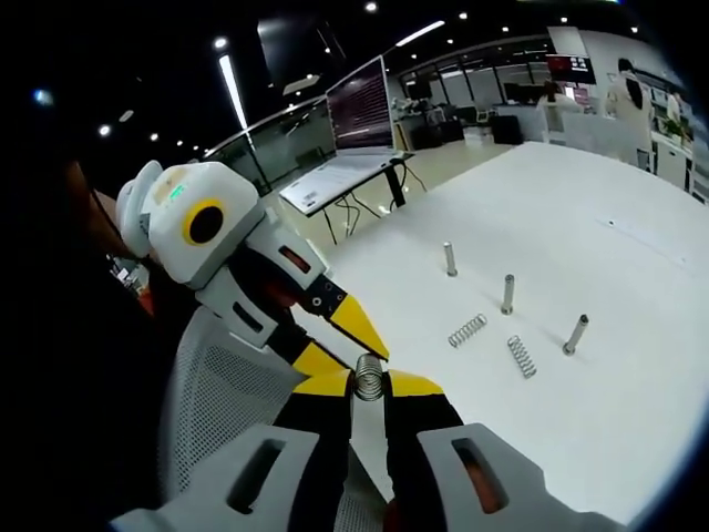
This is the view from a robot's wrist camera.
Please tell me the depth of the pins near (x=509, y=293) as seen from the camera.
About 237 millimetres.
Is the spring near (x=368, y=378) at a shallower depth than pixel (x=219, y=99)? Reply YES or NO.
YES.
What depth would a depth sensor at the camera report for pixel (x=552, y=282)?
About 255 millimetres.
Which of these is closer to the viewer: pixel (x=201, y=326) or pixel (x=236, y=135)?
Pixel (x=201, y=326).
Measured from the camera, is pixel (x=431, y=108) farther than pixel (x=523, y=181)? Reply YES or NO.
YES.
Distance of pixel (x=322, y=287) from the lens?
About 146 millimetres.
